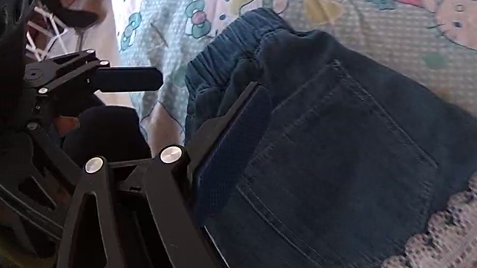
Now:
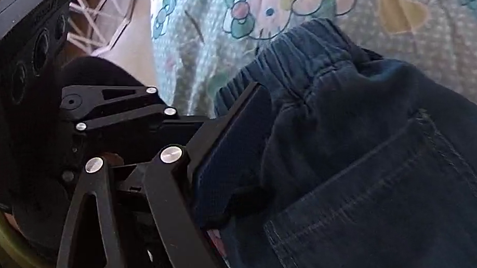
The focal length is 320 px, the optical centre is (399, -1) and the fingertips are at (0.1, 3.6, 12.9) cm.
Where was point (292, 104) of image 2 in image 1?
[245, 59]
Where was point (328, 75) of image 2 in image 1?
[271, 35]
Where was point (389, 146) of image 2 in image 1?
[314, 82]
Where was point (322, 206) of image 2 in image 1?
[269, 132]
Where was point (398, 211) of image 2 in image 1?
[326, 135]
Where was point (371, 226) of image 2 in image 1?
[307, 146]
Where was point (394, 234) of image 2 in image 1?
[326, 156]
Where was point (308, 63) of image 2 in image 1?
[257, 31]
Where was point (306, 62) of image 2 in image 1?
[255, 30]
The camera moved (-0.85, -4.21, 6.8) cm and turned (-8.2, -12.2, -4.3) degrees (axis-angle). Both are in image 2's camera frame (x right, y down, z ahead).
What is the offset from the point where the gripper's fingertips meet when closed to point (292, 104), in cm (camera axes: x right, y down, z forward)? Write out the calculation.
Match in image 1: (245, 59)
Lens distortion: large, but it mostly cancels out here
With the camera's turn undone = (245, 59) rotated by (8.2, 12.2, 4.3) degrees = (322, 2)
Shift in y = 2 - 104 = -102 px
Pixels from centre = 2 - (-1) = 3 px
Depth = (focal length * move down - pixels from centre * move ahead) / shift = (320 * (-4.21) - 3 * 6.8) / (-102) = (-1347.2 - 20.4) / (-102) = -1367.6 / (-102) = 13.4 cm
Right of the camera: about -4.9 cm
Down from the camera: about 4.8 cm
From the fingertips = (right, down, depth) - fingertips = (-4.9, 4.8, 13.4) - (0.1, 3.6, 12.9) = (-5.0, 1.2, 0.5) cm
Would closing now pinch that exact spot? maybe
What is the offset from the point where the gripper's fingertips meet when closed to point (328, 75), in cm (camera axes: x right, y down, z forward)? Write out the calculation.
Match in image 1: (271, 35)
Lens distortion: small
With the camera's turn undone = (271, 35) rotated by (8.2, 12.2, 4.3) degrees = (345, -18)
Shift in y = -18 - 75 = -93 px
Pixels from centre = -18 - (-1) = -17 px
Depth = (focal length * move down - pixels from centre * move ahead) / shift = (320 * (-4.21) - (-17) * 6.8) / (-93) = (-1347.2 - (-115.6)) / (-93) = -1231.6 / (-93) = 13.2 cm
Right of the camera = (x - centre x) * depth / focal length = (328 - 399) * 13.2 / 320 = -2.9 cm
Down from the camera = (y - centre y) * depth / focal length = (75 - (-1)) * 13.2 / 320 = 3.1 cm
From the fingertips = (right, down, depth) - fingertips = (-2.9, 3.1, 13.2) - (0.1, 3.6, 12.9) = (-3.0, -0.5, 0.3) cm
Would closing now pinch that exact spot? maybe
